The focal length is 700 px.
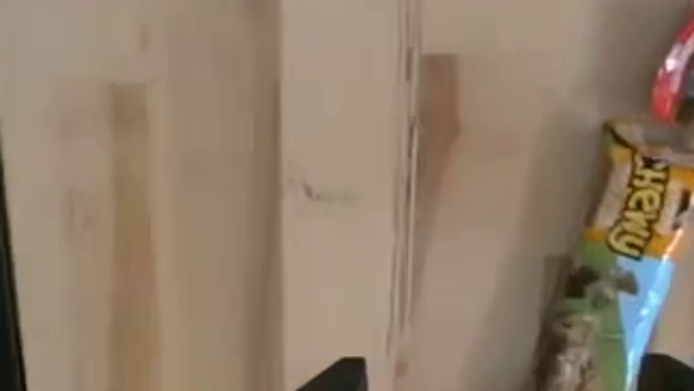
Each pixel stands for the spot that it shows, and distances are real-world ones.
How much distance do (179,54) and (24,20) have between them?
0.049m

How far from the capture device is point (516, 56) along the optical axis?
0.213 m

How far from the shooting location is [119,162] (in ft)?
0.780

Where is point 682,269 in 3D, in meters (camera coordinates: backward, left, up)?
(-0.216, -0.109, -0.024)

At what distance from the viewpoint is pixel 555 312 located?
215 mm

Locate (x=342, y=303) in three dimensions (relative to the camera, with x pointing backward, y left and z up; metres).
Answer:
(-0.235, 0.001, -0.037)

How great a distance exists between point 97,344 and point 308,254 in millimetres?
82

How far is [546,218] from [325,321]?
81 mm

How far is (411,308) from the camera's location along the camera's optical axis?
232 millimetres

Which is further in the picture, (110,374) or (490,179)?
(110,374)

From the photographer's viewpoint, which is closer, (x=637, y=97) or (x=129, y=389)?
(x=637, y=97)

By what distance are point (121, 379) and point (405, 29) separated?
0.505 ft

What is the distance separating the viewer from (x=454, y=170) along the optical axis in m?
0.222

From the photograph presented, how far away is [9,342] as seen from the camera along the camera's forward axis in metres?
0.253

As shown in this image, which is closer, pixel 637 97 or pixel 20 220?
pixel 637 97

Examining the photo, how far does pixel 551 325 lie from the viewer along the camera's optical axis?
0.704ft

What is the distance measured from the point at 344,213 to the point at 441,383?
0.067m

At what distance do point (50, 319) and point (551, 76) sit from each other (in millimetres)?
186

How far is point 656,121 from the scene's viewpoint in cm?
20.9

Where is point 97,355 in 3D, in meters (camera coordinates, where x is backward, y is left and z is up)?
(-0.252, 0.086, -0.056)

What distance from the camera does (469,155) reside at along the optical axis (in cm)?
22.0
